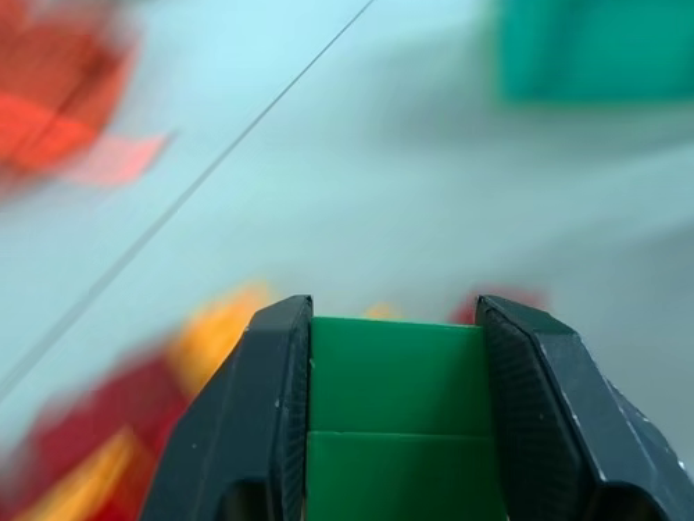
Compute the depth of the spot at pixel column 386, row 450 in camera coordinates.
3 inches.
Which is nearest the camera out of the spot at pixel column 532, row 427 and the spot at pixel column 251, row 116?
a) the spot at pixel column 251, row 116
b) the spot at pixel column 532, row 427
b)
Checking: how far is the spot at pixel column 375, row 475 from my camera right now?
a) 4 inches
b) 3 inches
b)
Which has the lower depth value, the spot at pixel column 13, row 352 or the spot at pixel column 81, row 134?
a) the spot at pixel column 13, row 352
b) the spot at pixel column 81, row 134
a)
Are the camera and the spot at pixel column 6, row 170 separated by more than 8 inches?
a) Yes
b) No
a)
